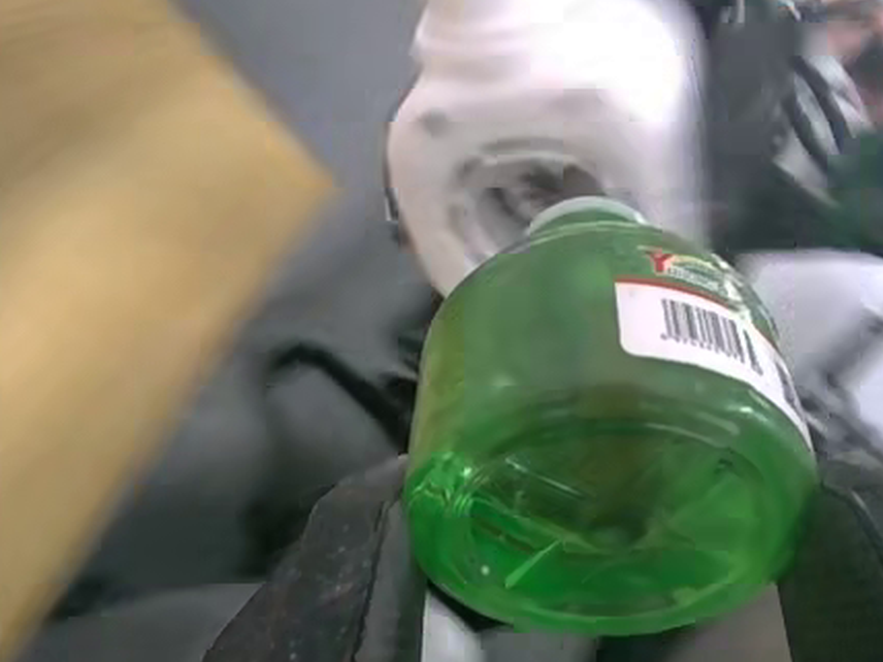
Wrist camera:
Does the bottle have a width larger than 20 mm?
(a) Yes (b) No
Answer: a
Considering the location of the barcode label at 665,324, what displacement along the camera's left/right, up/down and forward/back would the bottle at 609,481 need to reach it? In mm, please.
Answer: Right 5 mm, up 16 mm, back 1 mm.
